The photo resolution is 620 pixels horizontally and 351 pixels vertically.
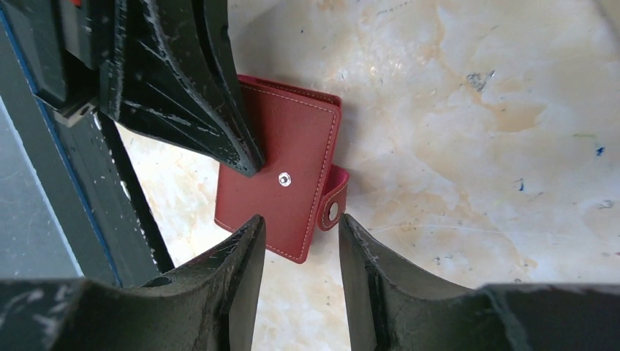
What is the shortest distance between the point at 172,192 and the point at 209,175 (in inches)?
1.76

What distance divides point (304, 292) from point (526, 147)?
0.17 metres

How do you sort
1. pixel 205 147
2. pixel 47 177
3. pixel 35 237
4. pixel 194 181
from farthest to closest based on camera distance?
pixel 35 237 > pixel 47 177 > pixel 194 181 > pixel 205 147

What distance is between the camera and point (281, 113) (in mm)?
181

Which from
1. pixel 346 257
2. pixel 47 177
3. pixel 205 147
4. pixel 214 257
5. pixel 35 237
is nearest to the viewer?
pixel 214 257

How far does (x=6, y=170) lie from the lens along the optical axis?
0.34 meters

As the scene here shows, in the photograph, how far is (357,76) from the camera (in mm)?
177

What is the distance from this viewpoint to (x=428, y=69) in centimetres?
16.2

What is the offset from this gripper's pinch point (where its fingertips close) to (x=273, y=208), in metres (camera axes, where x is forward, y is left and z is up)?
(0.053, 0.020, 0.001)

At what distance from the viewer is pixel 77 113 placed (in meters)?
0.15

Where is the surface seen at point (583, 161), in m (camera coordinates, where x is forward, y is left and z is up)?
(0.146, -0.128, 0.008)

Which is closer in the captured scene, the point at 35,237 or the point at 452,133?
the point at 452,133

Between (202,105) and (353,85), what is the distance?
0.08 metres

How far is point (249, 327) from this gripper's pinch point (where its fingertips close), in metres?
0.06

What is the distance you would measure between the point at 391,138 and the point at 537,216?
8.3 centimetres

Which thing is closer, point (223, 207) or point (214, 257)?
point (214, 257)

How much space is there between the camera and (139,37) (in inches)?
4.86

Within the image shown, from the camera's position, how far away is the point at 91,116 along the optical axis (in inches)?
10.83

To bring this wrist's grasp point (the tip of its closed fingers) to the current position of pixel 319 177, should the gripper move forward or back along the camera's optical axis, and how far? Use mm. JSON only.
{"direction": "forward", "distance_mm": 33}

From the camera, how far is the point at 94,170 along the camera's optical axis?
0.956 feet

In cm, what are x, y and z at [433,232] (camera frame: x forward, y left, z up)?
(18.3, -7.1, -3.2)

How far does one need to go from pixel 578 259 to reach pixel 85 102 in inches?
10.01

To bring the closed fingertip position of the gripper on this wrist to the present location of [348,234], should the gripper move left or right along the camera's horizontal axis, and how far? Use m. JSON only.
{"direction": "right", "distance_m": 0.018}

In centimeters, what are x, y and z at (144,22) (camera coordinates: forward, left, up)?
(11.8, 6.3, 5.9)

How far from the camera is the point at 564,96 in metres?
0.14

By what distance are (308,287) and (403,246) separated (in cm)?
7.8

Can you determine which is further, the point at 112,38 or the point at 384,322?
the point at 112,38
